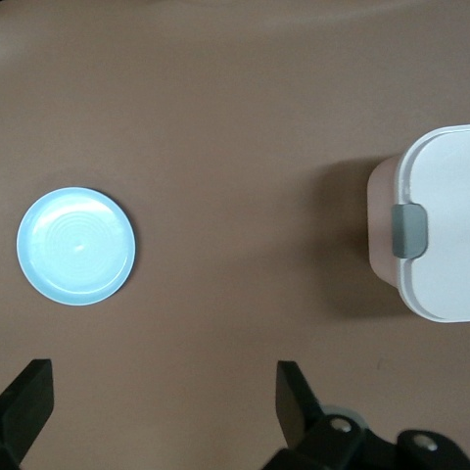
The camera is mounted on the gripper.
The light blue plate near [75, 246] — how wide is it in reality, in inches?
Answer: The light blue plate near [75, 246]: about 7.4 in.
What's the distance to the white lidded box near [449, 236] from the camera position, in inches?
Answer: It's 17.7 in away.
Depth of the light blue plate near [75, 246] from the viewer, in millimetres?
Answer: 603 mm or so.
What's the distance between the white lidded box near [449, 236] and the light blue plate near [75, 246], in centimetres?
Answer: Just about 51.5 cm.
